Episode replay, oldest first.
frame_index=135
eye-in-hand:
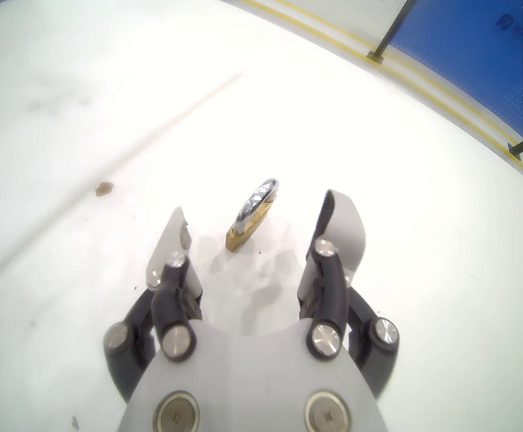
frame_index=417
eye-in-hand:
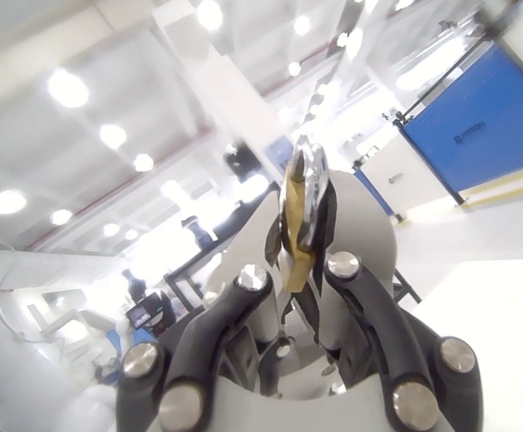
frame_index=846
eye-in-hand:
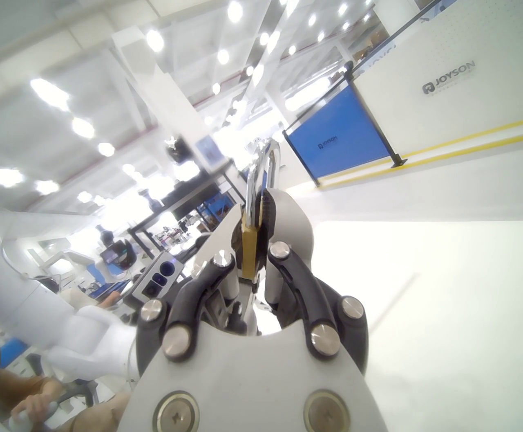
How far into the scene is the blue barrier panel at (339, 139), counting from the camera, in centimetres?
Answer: About 253.4 cm.
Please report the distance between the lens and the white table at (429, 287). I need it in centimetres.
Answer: Somewhere near 31.3 cm.
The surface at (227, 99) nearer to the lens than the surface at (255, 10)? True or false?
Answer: False
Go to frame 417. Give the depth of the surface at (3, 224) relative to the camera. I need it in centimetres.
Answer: It's 473.7 cm away.
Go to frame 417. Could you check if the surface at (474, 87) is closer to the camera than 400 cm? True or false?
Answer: True
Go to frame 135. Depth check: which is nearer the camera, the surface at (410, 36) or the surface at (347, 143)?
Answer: That would be the surface at (347, 143).
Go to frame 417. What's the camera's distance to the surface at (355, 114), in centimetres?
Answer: Estimated at 604.0 cm.
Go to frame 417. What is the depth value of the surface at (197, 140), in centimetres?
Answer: Approximately 553.9 cm.
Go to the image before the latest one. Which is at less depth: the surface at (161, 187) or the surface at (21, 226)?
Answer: the surface at (21, 226)
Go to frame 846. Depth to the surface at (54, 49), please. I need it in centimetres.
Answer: 197.6 cm.
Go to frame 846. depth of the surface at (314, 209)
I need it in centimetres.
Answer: The surface at (314, 209) sits about 274.5 cm away.
